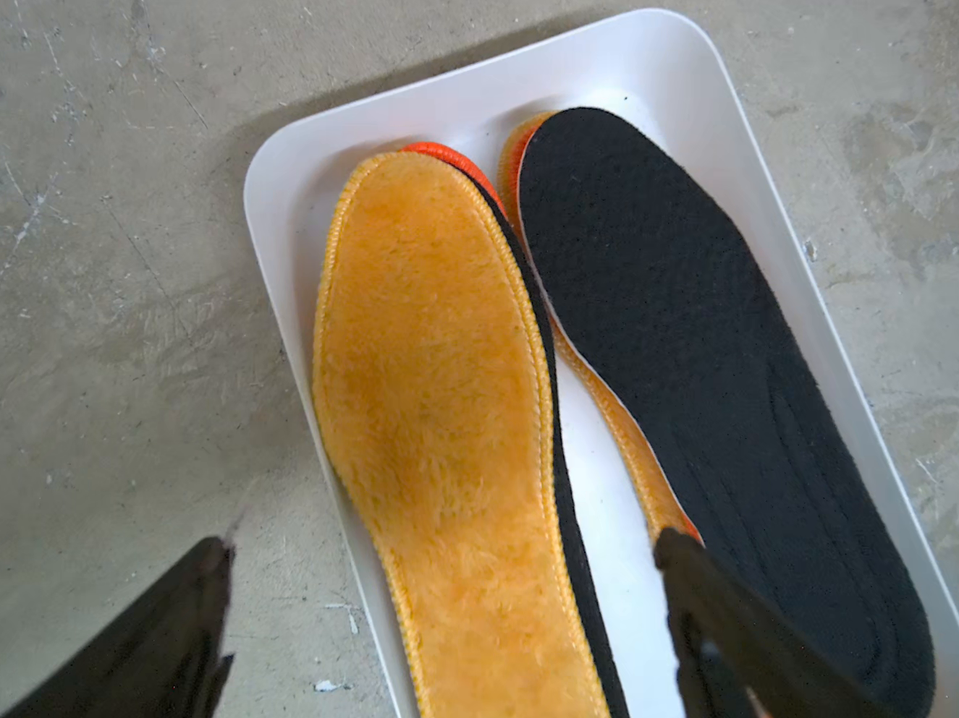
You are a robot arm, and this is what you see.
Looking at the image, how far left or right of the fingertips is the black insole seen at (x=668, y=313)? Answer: Close to 3.2 in right.
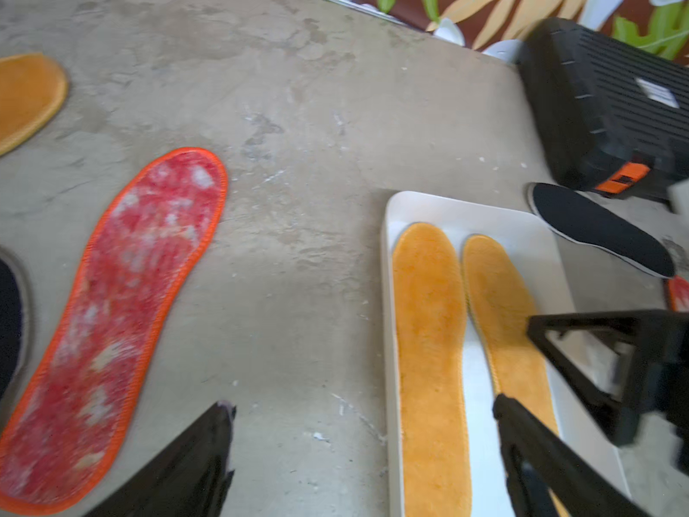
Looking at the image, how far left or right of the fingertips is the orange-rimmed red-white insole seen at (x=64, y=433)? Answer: Close to 6.9 in left.
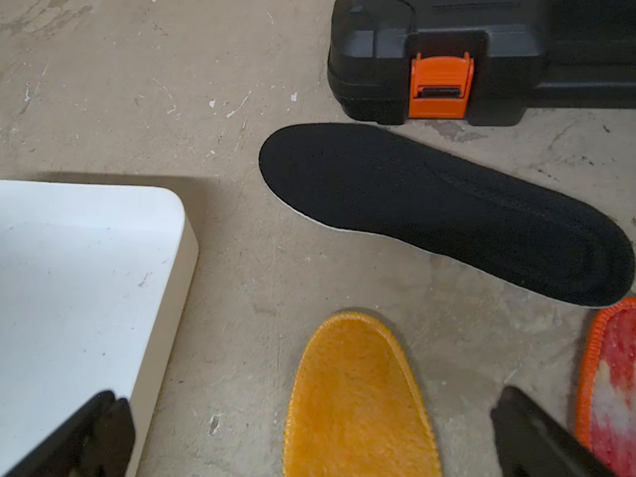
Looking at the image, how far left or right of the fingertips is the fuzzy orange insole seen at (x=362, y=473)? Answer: Close to 1.1 in right.
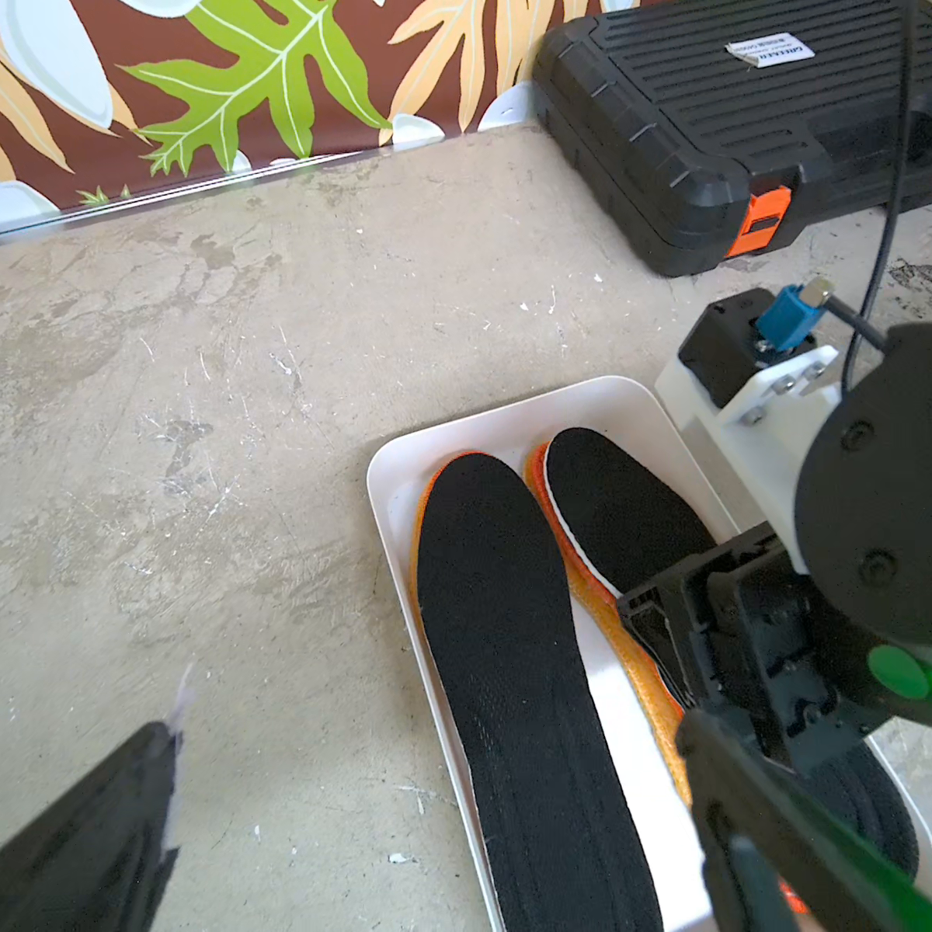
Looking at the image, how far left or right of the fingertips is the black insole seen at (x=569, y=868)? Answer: Close to 2.3 in right.
